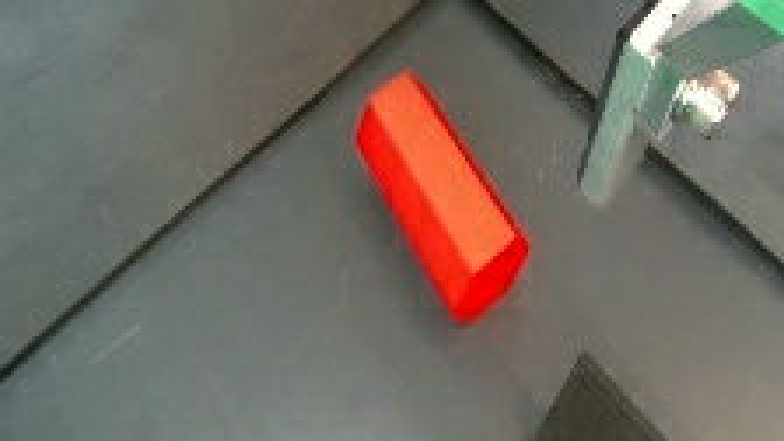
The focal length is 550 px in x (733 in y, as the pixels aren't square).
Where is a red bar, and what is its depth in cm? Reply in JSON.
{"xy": [460, 229], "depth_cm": 27.1}
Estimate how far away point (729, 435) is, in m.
0.27
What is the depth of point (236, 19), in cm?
32.9
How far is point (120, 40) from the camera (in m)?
0.30
